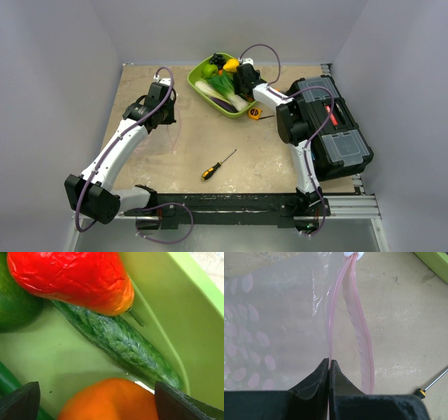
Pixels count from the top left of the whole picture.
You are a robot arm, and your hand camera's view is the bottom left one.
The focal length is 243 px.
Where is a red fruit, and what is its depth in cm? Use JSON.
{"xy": [68, 254], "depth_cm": 9.4}
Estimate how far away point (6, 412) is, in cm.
9.4
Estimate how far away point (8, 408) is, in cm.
9.6
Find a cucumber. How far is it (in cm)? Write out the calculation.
Position in the image: (118, 340)
Edges: (108, 355), (132, 325)
Size in pixels = sqrt((132 - 108)^2 + (355 - 325)^2) = 38 px
Physical size ≈ 2.4 cm
Depth = focal length * physical size / size in pixels = 243 * 2.4 / 38 = 15.3 cm
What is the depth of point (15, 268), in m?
0.097
